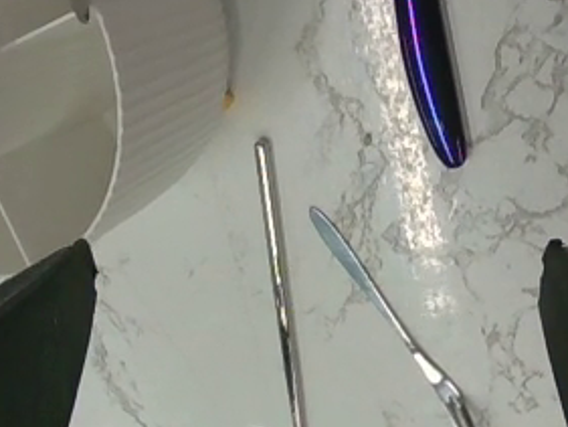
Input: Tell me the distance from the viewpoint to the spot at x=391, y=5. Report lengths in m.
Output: 0.292 metres
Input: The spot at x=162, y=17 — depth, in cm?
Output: 25.9 centimetres
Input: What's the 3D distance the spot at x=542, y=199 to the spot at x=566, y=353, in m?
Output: 0.172 metres
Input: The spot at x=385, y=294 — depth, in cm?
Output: 34.2 centimetres
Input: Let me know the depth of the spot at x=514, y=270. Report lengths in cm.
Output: 31.2 centimetres
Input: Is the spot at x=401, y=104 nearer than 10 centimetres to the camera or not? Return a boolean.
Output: false
